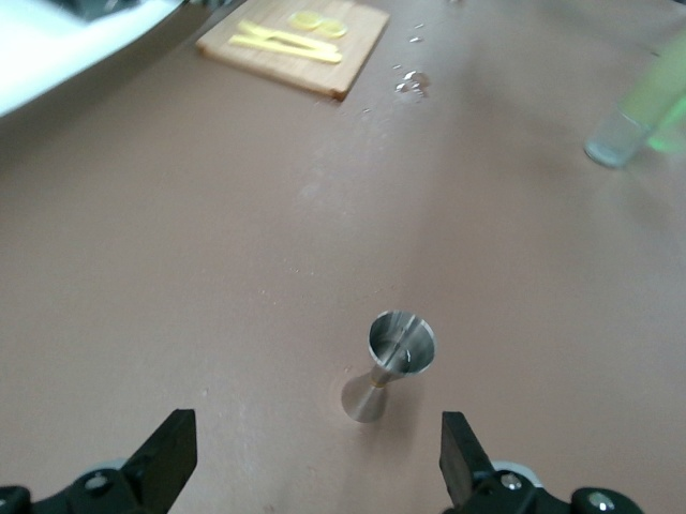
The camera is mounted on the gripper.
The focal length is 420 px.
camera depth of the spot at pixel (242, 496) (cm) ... 30.6
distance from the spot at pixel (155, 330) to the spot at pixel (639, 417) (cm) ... 47.6
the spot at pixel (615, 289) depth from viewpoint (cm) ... 51.6
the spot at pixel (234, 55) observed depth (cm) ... 62.6
